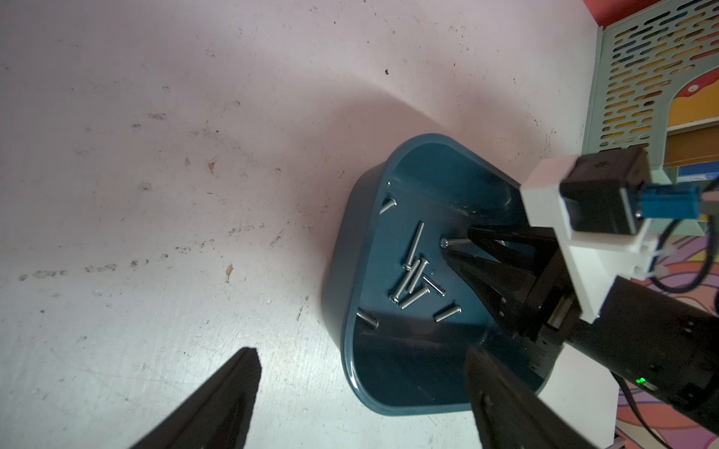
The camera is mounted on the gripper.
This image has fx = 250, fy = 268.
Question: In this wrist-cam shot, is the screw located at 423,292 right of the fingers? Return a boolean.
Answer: true

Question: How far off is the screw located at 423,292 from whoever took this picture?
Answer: 23.5 cm

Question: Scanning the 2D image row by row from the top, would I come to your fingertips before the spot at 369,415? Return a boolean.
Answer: true

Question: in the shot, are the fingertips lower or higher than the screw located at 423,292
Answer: lower

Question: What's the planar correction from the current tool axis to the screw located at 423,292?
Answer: right 5.9 cm, then down 7.4 cm

